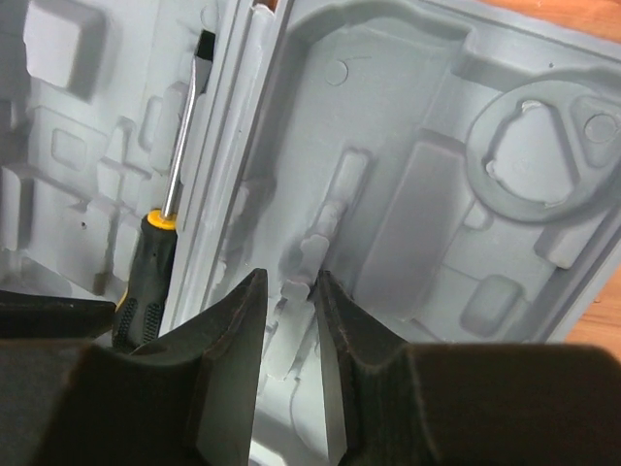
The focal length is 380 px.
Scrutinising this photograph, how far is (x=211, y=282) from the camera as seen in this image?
5.99 inches

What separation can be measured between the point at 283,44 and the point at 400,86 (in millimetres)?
40

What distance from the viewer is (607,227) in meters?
0.11

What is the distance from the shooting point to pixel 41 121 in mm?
169

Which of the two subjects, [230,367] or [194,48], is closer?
[230,367]

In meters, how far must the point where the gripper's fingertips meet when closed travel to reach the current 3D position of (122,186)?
0.08

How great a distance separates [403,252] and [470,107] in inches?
2.07

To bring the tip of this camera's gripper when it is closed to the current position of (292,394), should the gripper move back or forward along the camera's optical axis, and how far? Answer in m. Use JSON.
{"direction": "forward", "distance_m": 0.020}

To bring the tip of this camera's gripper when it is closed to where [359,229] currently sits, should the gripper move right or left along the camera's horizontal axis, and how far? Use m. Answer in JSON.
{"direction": "right", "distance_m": 0.025}

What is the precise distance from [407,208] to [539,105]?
0.05m

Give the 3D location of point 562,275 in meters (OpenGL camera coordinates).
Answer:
(0.083, -0.015, -0.121)

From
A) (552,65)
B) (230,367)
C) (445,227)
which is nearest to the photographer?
(230,367)

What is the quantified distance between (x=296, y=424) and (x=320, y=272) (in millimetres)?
79

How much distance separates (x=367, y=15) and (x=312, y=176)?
5.5 cm

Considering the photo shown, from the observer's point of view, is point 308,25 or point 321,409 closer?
point 308,25

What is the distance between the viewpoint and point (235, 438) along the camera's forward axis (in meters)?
0.09

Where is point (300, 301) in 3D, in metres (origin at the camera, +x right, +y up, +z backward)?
(-0.003, -0.028, -0.147)

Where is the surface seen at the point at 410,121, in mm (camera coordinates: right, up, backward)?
(34, 36, -126)

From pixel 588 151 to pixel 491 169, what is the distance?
0.03 meters

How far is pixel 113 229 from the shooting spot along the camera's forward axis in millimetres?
168

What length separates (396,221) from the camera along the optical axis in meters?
0.13

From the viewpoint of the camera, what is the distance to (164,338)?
0.08 metres

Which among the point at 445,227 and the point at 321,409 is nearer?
the point at 445,227

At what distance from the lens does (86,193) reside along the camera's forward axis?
0.17 m

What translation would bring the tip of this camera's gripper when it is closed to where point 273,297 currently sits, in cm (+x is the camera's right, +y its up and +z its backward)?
(-0.8, -0.9, -1.1)

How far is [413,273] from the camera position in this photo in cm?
13.4

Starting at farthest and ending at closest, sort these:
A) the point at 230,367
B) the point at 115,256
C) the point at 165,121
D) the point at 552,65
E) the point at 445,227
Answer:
the point at 115,256 → the point at 165,121 → the point at 445,227 → the point at 552,65 → the point at 230,367
